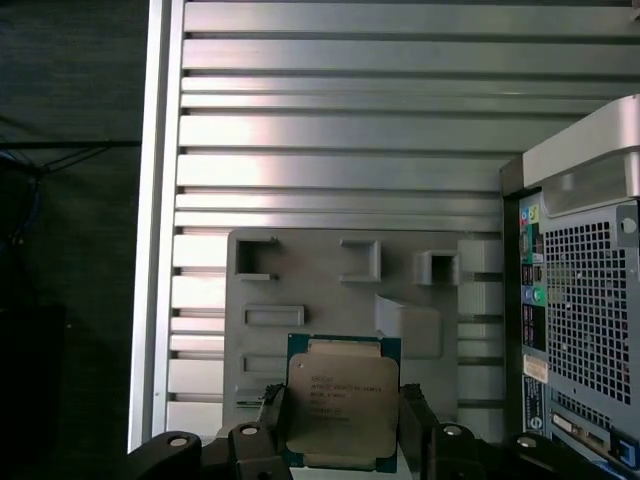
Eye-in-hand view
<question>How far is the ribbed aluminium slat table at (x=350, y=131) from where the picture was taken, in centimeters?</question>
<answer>39.0 cm</answer>
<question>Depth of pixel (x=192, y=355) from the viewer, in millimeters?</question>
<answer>379 mm</answer>
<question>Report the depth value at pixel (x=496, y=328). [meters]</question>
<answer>0.375 m</answer>
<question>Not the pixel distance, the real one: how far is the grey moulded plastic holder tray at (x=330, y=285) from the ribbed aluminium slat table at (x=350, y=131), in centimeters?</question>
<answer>15.2 cm</answer>
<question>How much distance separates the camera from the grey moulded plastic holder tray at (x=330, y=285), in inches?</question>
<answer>14.7 in</answer>
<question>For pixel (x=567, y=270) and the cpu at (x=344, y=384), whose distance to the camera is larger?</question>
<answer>pixel (x=567, y=270)</answer>
